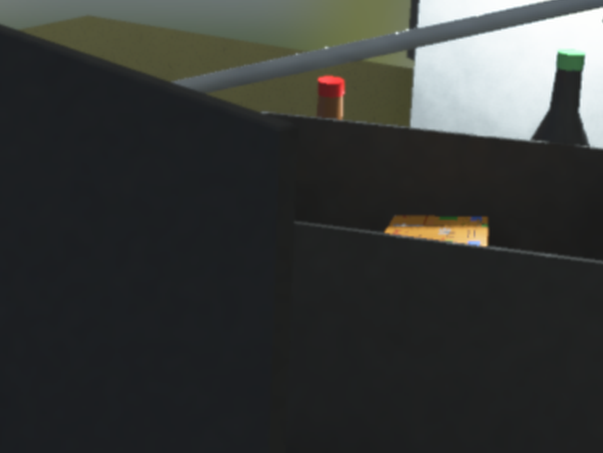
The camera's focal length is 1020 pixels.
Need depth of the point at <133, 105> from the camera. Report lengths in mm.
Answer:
Roughly 370mm.
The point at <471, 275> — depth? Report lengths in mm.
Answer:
Roughly 781mm.
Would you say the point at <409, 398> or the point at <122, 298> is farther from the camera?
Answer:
The point at <409, 398>.
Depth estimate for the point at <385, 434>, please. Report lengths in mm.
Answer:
Roughly 850mm.
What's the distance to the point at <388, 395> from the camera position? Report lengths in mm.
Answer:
Roughly 836mm.
